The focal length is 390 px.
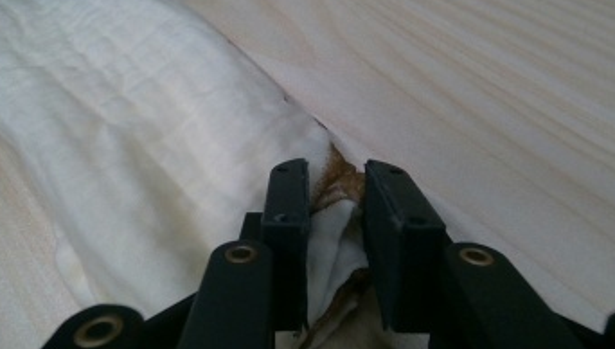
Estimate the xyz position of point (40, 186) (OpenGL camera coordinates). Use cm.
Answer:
(-7.0, -0.3, -9.9)

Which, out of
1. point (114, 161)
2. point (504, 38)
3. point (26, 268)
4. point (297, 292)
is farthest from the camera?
point (504, 38)

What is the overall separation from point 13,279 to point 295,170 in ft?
0.320

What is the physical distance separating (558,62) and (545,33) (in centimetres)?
1.3

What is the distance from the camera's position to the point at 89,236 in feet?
0.290

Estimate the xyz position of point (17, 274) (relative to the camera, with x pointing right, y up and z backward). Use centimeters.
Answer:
(-8.9, -3.1, -11.7)

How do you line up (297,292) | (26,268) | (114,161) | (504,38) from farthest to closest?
1. (504,38)
2. (26,268)
3. (114,161)
4. (297,292)

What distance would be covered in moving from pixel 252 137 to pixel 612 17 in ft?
0.444

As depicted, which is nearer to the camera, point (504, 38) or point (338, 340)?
point (338, 340)

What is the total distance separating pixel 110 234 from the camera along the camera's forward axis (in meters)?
0.087

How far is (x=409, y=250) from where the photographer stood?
70mm

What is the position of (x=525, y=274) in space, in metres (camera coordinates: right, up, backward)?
(0.058, -0.026, -0.106)

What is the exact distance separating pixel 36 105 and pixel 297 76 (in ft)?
0.274

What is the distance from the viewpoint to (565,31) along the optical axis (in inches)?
5.40

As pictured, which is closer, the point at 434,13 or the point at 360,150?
the point at 360,150

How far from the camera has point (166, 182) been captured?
9.4cm

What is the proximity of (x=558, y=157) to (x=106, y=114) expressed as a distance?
0.136m

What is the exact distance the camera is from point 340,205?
0.297 ft

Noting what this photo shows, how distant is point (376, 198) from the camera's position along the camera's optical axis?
0.084m

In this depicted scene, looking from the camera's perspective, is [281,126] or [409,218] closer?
[409,218]

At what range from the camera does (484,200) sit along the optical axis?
11.5 centimetres

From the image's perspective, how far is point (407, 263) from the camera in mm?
71

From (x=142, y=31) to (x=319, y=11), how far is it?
0.219 ft
